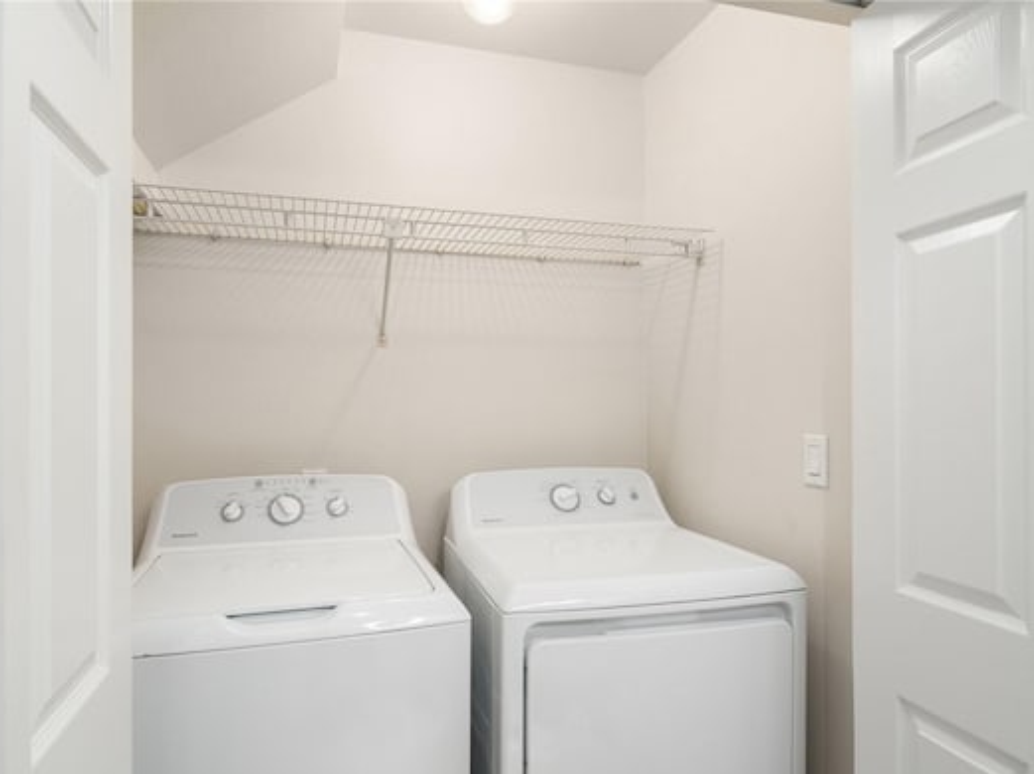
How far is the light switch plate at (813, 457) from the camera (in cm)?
155.1
